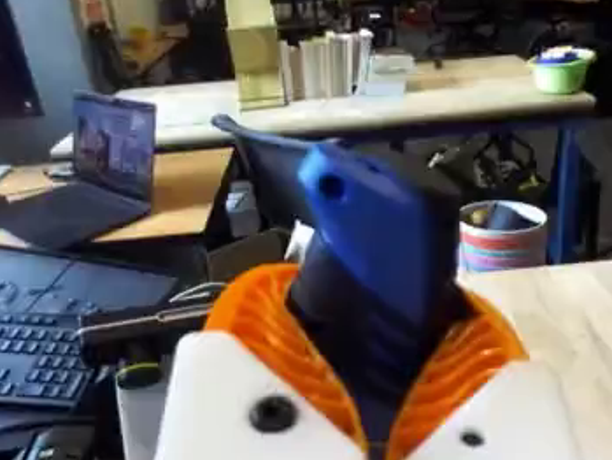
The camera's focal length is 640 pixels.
From the camera, how far is the surface at <99, 223>?

1.45 m.

In this picture, how far from the camera is the surface at <90, 197>?

1.58 m.

If I'm looking through this camera, how far away is the surface at <109, 9>?

3.15 m.

In terms of distance to the camera, which is greater: the surface at <379, 366> or the surface at <430, 129>?

The surface at <430, 129>.

Pick the nearer of the surface at <365, 2> and the surface at <498, 104>.

The surface at <498, 104>.

